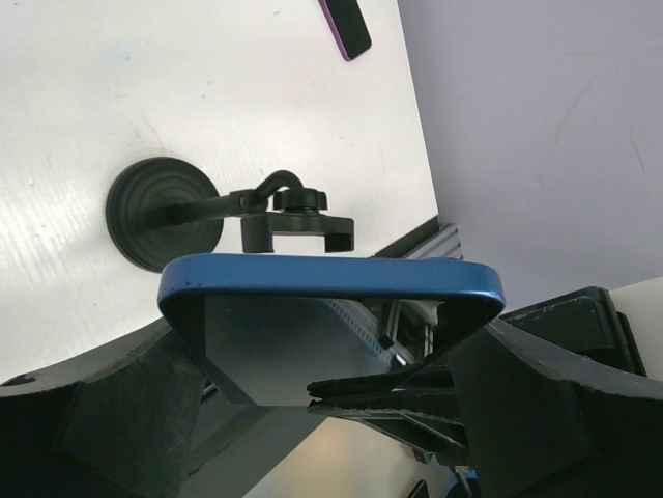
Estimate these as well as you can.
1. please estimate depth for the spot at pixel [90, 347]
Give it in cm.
Around 34.6cm
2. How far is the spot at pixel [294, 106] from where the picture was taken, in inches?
Around 20.1in
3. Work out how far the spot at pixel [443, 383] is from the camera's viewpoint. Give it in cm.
Around 17.2cm
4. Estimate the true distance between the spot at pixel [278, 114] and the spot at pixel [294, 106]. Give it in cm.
Around 3.2cm
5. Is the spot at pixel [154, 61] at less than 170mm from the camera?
Nope
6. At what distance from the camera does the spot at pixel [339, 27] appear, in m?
Around 0.560m
